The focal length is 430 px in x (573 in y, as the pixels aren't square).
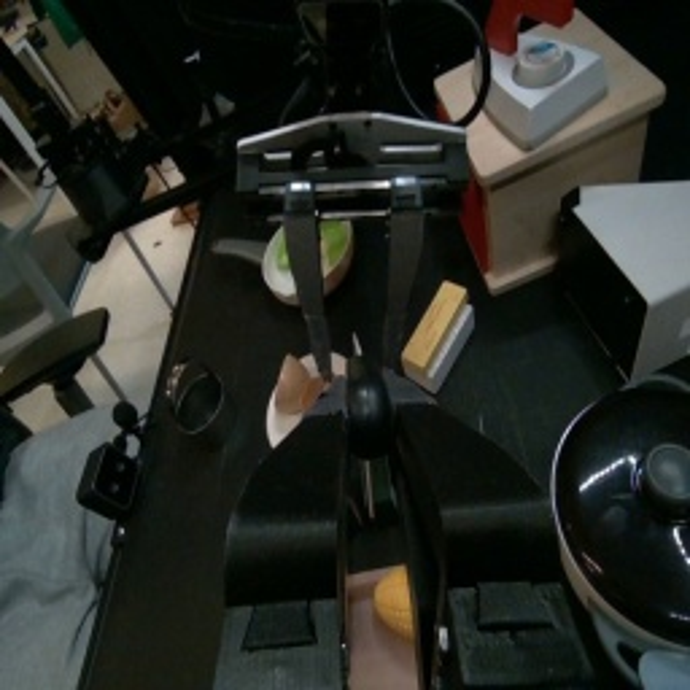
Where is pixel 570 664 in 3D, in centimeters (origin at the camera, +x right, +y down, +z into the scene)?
(3.4, 3.7, 6.5)

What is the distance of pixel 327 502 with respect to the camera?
0.259ft

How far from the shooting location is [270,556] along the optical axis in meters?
0.07

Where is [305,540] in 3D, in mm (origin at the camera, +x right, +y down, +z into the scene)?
(-7, 25, 73)

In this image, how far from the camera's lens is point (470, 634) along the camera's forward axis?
69 millimetres

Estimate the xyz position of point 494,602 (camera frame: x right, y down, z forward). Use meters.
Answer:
(0.025, 0.033, 0.071)

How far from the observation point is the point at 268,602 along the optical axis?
0.07 m

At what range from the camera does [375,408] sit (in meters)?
0.12

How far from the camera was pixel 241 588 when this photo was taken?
0.07m

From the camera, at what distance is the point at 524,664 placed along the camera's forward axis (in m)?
0.07

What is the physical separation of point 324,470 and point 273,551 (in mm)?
19

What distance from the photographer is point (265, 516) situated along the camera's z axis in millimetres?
76

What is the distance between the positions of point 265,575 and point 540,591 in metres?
0.05

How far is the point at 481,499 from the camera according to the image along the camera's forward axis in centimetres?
7.7

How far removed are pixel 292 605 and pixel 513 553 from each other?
0.04 metres

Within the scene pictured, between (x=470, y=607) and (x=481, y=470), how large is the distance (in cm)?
2.1
